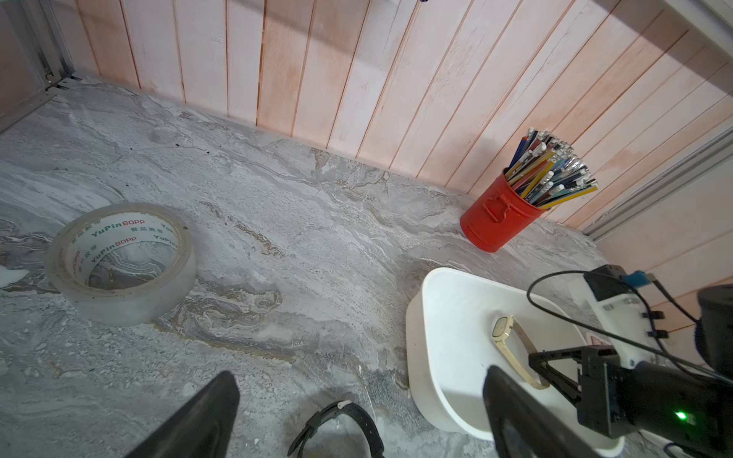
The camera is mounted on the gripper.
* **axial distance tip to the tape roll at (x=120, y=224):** 6.3 in
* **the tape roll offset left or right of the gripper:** left: 8.9 in
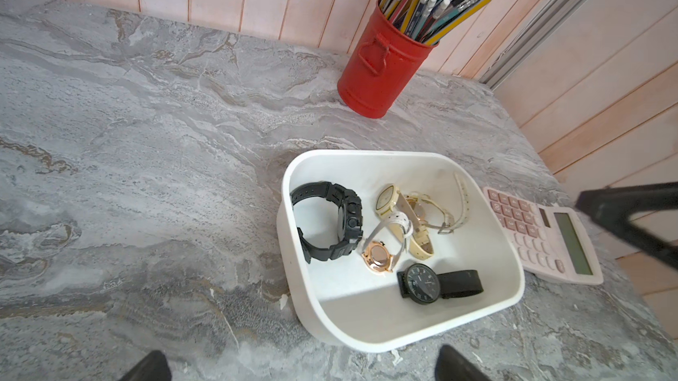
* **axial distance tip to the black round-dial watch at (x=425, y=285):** 6.1 in
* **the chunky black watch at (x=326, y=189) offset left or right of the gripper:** right: 1.0 in
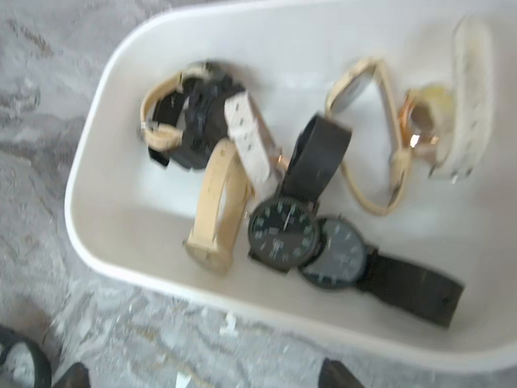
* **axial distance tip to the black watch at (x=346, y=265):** 3.6 in
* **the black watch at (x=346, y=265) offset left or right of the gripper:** right: 3.0 in
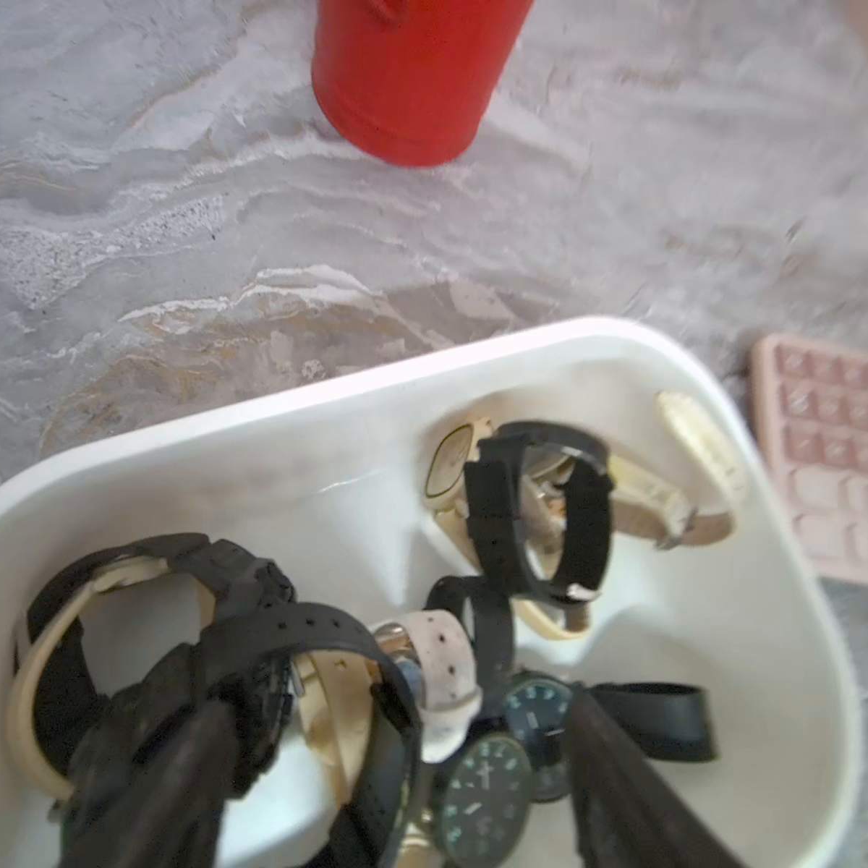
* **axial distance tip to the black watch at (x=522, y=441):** 2.9 in
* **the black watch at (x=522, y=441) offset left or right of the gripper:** right: 1.5 in
